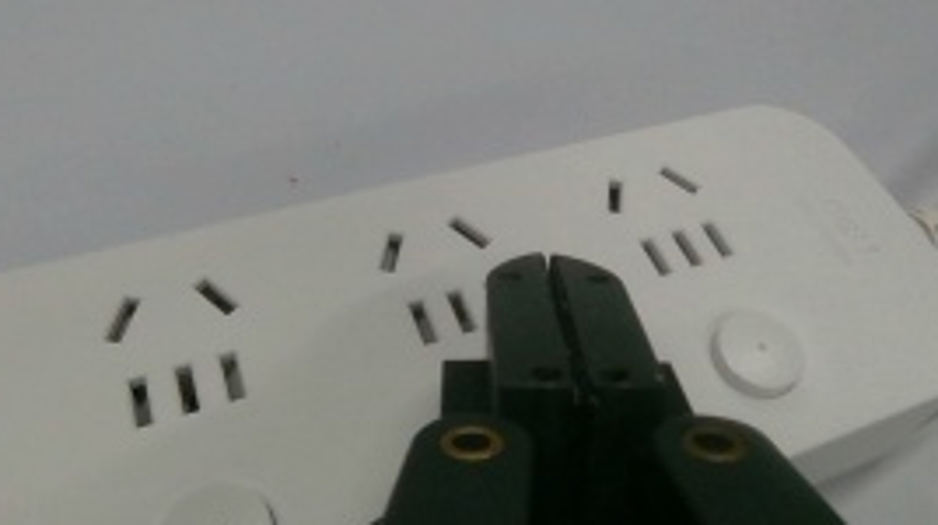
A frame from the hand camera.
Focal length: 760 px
If the photo were cut vertically halfway between the round button at (x=754, y=344) and the power strip, would the power strip be on the left or right piece?
Left

To move the view from the power strip over to the round button at (x=754, y=344), should the camera pan right or left?
Right

Sweeping upward from the bottom border of the picture, would the power strip be reached after the round button at (x=754, y=344)?
No

